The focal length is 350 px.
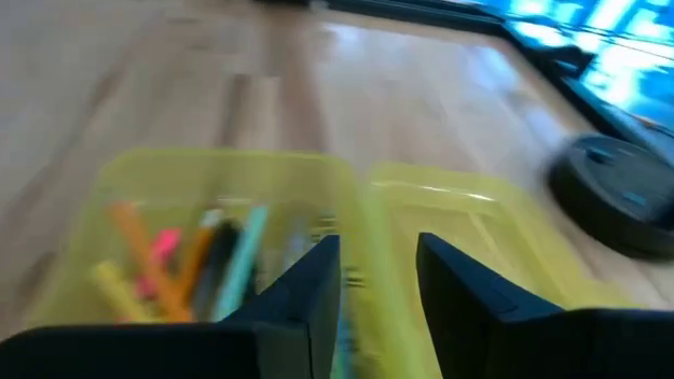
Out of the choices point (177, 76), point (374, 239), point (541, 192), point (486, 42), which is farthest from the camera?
point (486, 42)

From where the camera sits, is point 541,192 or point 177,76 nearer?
point 541,192

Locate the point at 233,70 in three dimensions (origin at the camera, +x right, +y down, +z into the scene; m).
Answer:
(-0.108, -0.125, 0.364)

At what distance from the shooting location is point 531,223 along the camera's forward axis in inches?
10.73

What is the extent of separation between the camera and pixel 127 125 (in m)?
0.274

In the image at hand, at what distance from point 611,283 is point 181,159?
32.3cm

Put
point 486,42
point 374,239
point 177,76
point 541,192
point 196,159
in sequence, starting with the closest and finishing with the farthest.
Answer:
point 374,239, point 196,159, point 541,192, point 177,76, point 486,42

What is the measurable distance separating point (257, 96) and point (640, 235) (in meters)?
0.338

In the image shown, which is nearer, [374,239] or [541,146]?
[374,239]

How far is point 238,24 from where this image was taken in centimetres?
45.1

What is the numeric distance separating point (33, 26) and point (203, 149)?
257mm

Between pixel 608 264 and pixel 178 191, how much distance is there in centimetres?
31.6

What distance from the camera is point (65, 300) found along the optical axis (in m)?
0.174

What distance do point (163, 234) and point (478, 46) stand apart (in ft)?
1.823

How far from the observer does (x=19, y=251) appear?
18.8 centimetres

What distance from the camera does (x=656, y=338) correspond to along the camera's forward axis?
3.3cm

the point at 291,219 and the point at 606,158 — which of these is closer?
the point at 291,219

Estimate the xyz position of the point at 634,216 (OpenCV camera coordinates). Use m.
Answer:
(0.225, 0.021, 0.255)

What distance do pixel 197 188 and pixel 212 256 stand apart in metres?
0.066

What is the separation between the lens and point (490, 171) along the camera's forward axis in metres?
0.314

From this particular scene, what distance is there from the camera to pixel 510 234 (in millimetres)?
260

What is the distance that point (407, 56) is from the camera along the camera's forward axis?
0.477 m

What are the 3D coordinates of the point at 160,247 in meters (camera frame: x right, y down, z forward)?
(-0.099, 0.032, 0.195)
